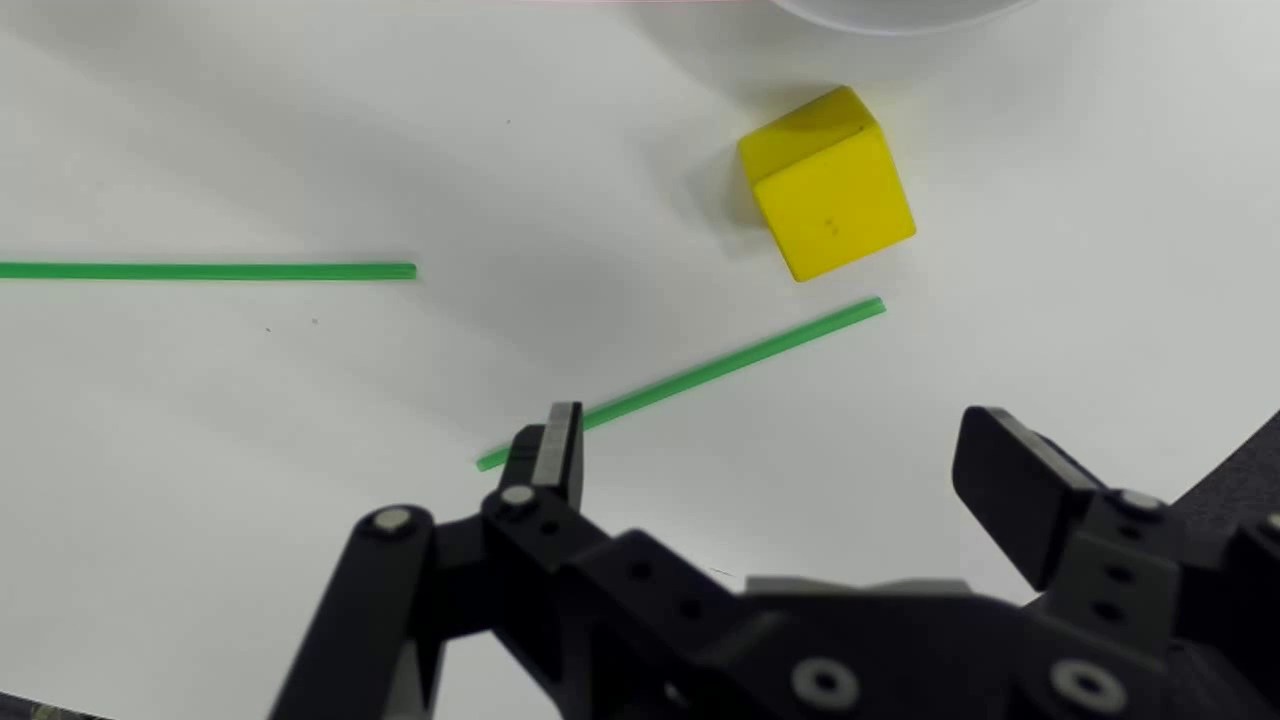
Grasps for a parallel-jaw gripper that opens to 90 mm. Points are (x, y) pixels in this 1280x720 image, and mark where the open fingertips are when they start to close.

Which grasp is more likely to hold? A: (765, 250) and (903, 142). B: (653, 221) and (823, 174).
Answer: A

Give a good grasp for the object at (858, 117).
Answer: [[739, 218], [906, 139]]

